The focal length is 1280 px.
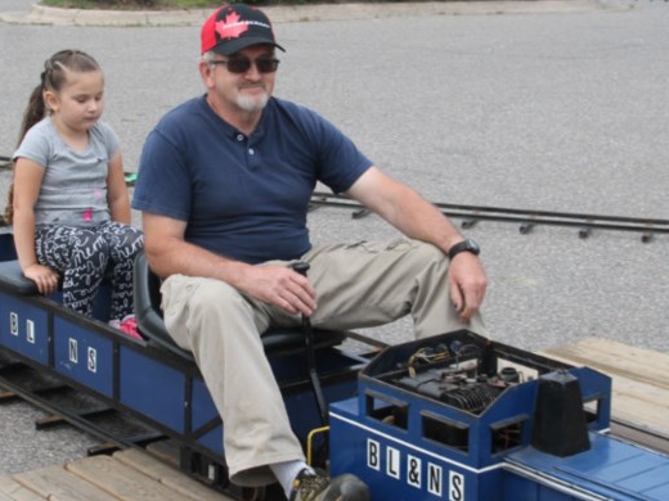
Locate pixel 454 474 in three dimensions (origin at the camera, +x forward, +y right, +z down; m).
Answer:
(3.65, 0.34, 0.63)

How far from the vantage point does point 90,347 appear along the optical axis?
17.0 feet

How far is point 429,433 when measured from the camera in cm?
376

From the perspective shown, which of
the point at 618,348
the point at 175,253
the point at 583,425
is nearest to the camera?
the point at 583,425

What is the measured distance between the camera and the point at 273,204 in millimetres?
4833

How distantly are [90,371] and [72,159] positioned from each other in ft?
3.85

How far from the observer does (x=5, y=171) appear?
35.2 ft

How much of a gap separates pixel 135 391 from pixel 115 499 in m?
0.52

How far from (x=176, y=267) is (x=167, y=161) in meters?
0.40

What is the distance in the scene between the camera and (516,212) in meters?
9.51

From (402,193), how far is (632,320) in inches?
116

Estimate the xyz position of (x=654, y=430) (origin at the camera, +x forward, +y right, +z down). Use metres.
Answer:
(5.35, 1.30, 0.74)

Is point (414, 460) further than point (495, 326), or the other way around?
point (495, 326)

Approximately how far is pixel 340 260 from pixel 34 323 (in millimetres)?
1619

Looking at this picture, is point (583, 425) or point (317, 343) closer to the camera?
point (583, 425)

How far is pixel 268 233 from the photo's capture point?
4821 mm

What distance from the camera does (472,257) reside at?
4502 mm

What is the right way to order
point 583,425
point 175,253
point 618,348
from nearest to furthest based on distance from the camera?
point 583,425, point 175,253, point 618,348

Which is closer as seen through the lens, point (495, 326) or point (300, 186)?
point (300, 186)

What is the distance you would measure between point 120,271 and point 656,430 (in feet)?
7.86

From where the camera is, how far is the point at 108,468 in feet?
16.0

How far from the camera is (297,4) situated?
78.6ft

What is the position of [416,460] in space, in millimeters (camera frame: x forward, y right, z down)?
(3783, 239, 617)
